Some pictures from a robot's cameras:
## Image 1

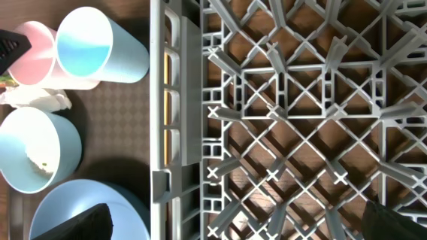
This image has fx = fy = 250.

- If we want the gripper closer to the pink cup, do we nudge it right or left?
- left
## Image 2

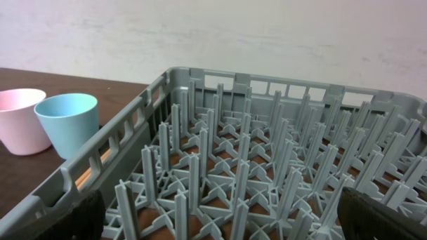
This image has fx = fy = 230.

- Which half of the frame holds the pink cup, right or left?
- left
